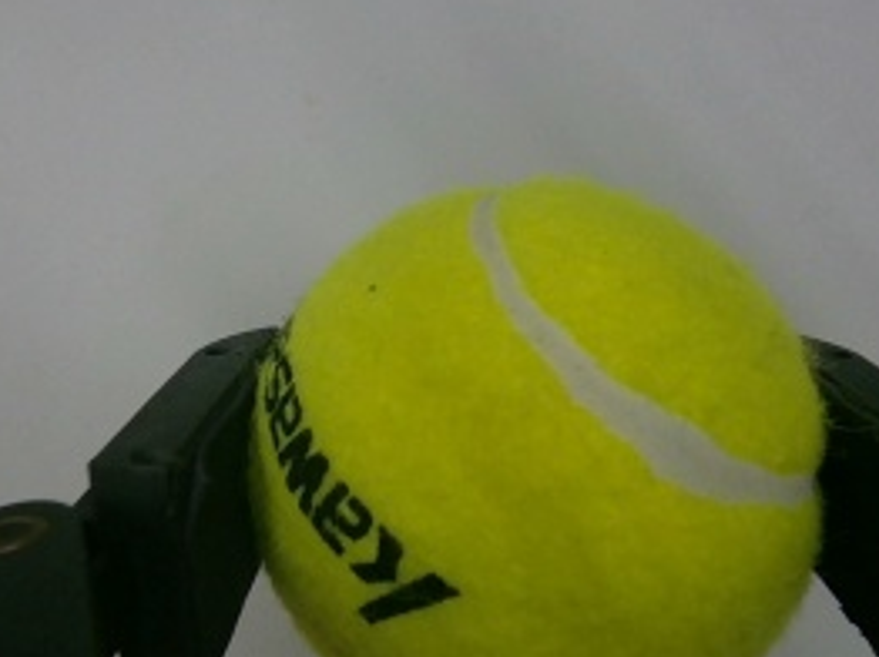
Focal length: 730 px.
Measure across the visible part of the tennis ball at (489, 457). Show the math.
True span: about 5.7 cm
Opposite edges: (256, 457), (820, 457)
Span in pixels = 820 - 256 = 564 px
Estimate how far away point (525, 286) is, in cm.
6.7
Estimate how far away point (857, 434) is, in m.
0.078
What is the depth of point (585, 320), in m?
0.065
